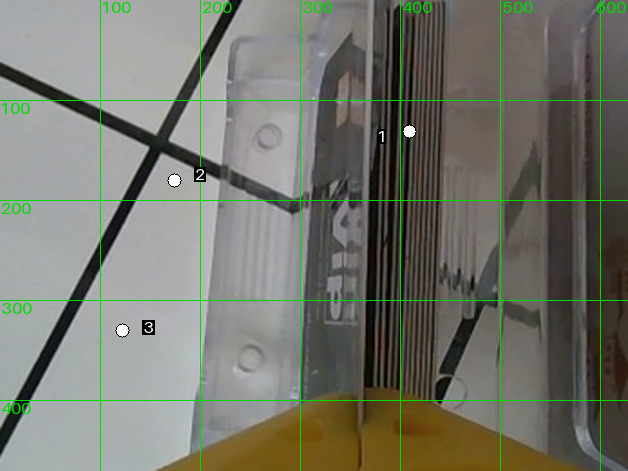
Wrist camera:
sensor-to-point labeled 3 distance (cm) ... 20.1
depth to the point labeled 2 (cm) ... 20.5
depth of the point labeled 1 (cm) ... 11.2
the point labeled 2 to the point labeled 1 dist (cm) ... 10.8
